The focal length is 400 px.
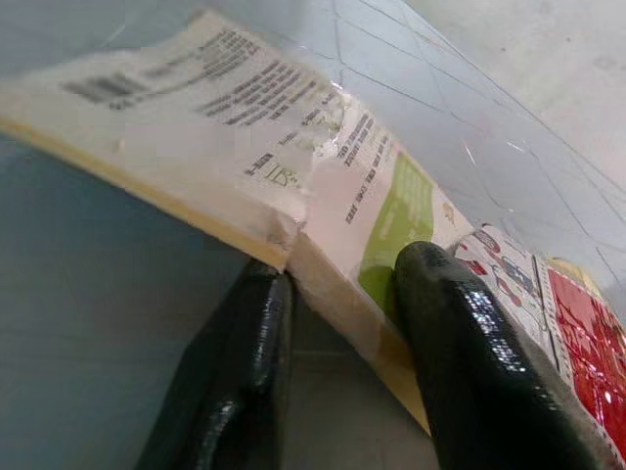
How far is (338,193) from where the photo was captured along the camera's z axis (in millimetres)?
113

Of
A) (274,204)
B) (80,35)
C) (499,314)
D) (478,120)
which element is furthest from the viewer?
(478,120)

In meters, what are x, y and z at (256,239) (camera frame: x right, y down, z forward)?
(-0.011, 0.002, 0.080)

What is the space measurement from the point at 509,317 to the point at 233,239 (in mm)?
52

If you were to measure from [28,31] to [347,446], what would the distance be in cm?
14.8

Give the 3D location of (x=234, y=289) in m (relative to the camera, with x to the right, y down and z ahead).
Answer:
(-0.015, 0.011, 0.075)

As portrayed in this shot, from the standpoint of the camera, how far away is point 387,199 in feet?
0.430

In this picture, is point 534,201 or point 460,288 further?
point 534,201

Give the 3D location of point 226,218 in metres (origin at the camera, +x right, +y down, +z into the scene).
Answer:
(-0.017, -0.003, 0.078)

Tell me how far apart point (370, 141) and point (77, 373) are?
115 millimetres

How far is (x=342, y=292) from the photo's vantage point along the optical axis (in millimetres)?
90

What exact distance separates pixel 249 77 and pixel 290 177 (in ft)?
0.193

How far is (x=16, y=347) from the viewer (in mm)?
74

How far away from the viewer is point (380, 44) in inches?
14.24

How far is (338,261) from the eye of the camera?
0.091 m

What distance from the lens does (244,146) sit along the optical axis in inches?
4.04

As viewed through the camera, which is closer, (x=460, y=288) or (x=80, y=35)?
(x=460, y=288)

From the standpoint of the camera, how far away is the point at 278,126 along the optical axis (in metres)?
0.121

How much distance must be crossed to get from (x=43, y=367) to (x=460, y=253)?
121mm

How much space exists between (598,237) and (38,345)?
15.12 inches

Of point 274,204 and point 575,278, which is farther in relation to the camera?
point 575,278

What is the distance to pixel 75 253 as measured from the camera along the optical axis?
8.7 centimetres

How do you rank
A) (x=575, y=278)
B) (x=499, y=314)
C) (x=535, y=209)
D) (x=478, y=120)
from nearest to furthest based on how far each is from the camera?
(x=499, y=314)
(x=575, y=278)
(x=535, y=209)
(x=478, y=120)
